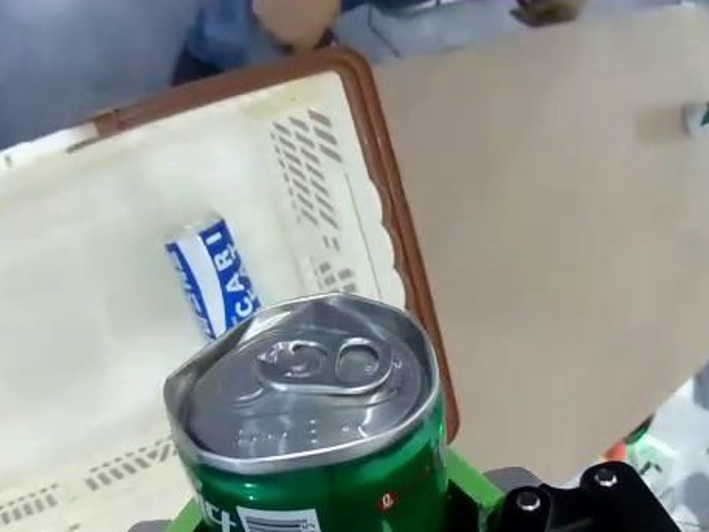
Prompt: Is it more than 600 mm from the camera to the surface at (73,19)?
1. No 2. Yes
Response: 2.

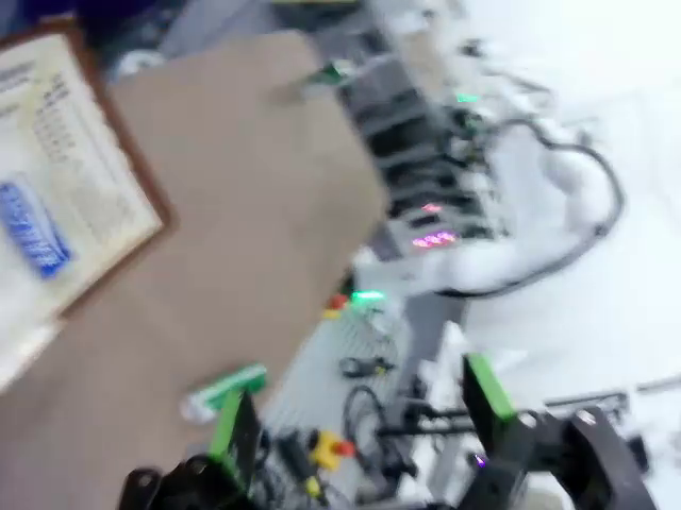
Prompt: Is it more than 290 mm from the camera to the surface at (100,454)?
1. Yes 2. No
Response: 1.

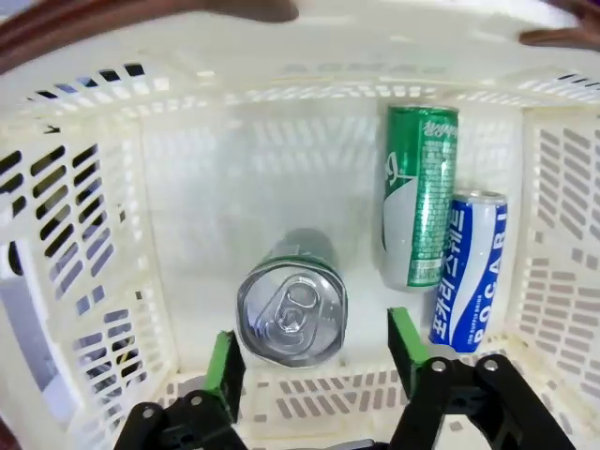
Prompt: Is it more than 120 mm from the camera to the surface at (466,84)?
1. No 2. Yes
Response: 2.

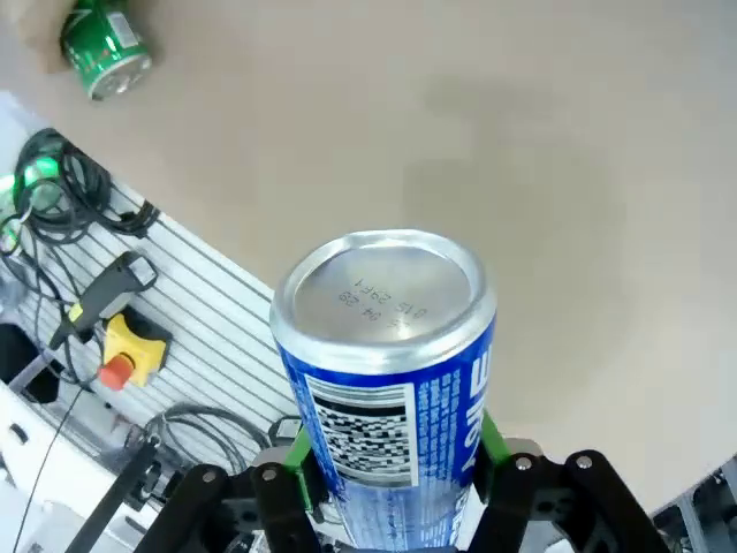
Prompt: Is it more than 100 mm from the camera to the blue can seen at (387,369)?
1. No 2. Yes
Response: 1.

